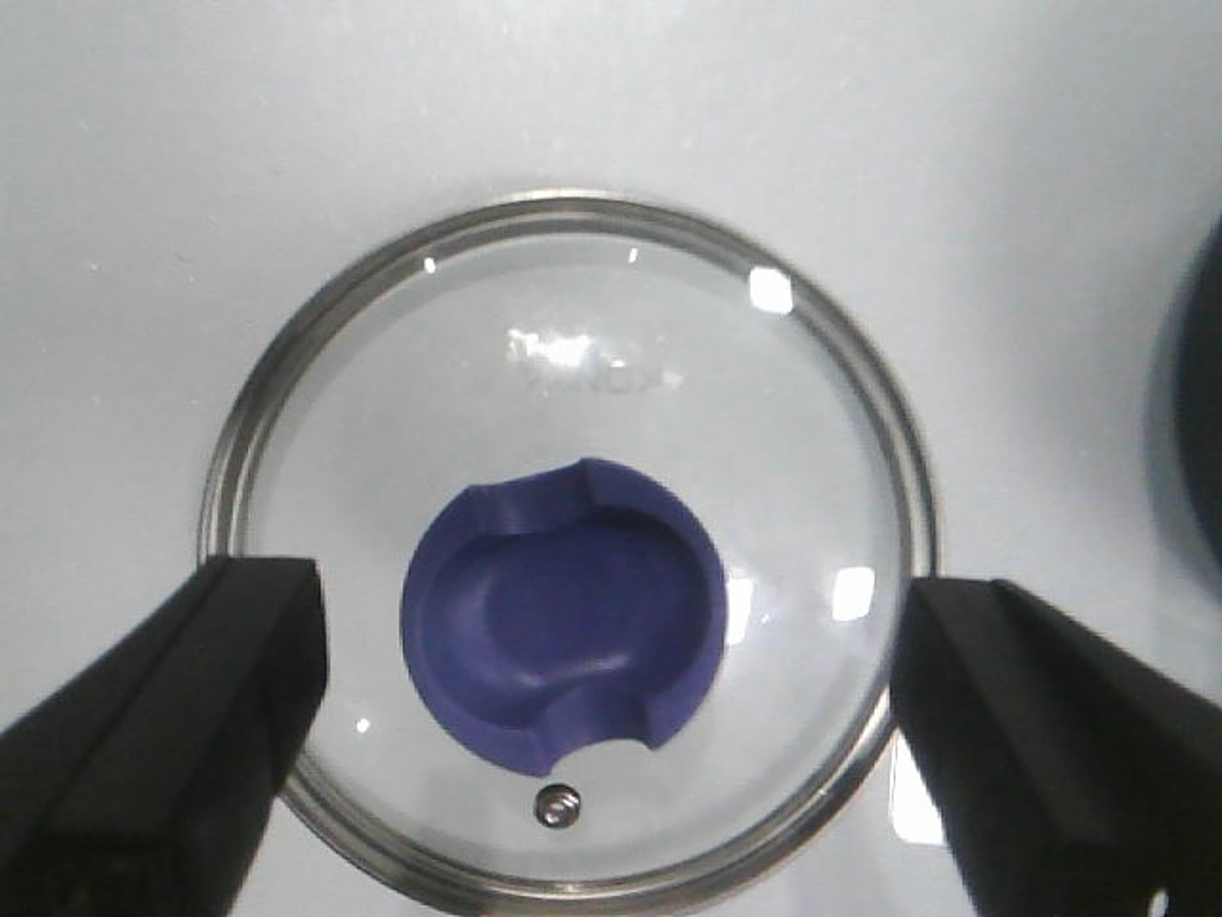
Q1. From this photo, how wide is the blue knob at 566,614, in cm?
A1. 6.0cm.

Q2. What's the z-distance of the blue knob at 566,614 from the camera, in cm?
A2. 17.7cm.

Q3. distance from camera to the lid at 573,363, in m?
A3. 0.225m.

